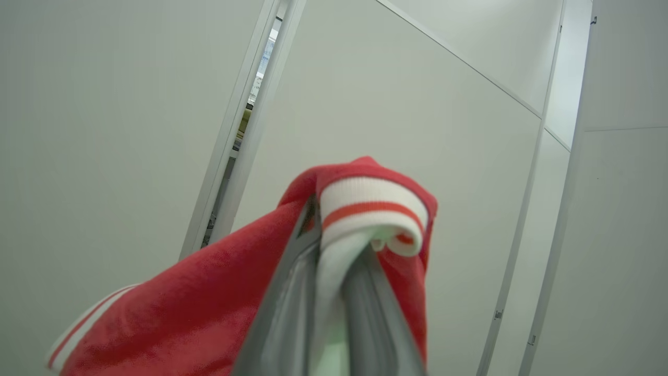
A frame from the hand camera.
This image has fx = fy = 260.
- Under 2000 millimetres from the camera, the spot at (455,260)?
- Yes.
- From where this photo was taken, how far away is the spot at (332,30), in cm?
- Around 57.4 centimetres.
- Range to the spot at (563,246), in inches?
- Around 29.9 inches.
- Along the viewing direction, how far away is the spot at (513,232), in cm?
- Around 92.6 centimetres.
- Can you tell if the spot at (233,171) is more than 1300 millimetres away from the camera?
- No.
